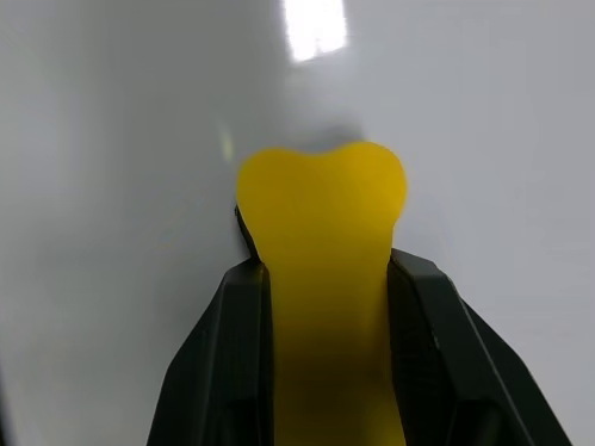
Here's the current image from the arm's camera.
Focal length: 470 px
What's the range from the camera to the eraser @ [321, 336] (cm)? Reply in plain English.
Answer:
About 8.5 cm from the camera.
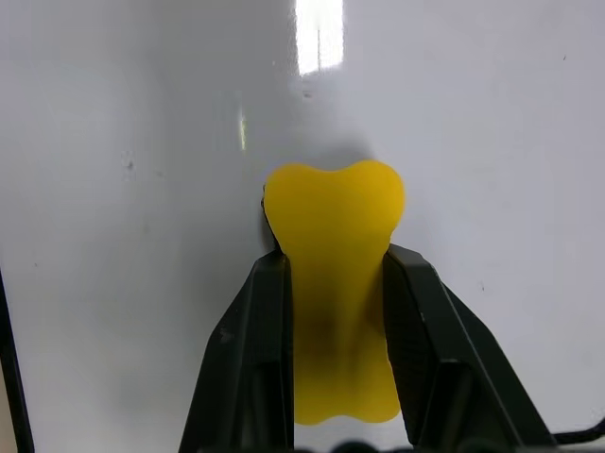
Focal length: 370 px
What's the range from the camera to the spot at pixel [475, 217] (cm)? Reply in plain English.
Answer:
About 11.1 cm from the camera.
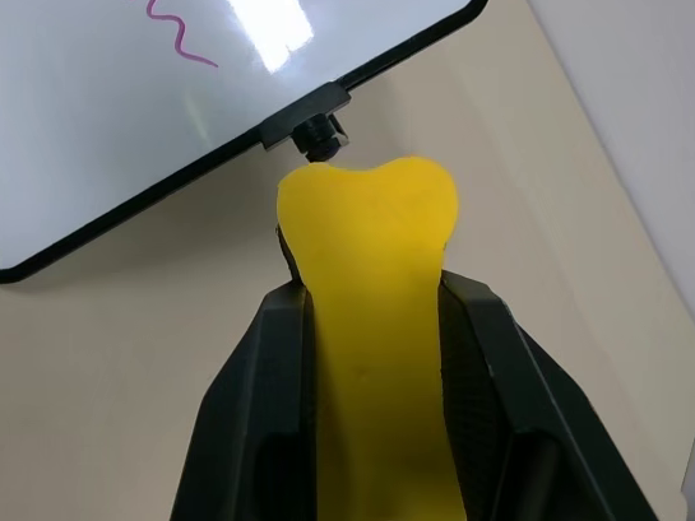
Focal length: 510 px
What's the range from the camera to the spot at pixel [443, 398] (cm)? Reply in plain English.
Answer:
About 8.9 cm from the camera.
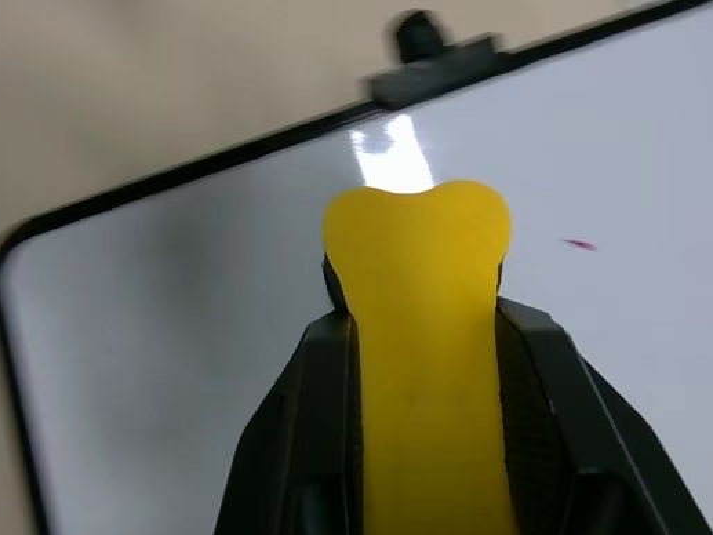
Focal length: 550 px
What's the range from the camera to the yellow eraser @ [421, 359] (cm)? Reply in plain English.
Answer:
About 8.7 cm from the camera.
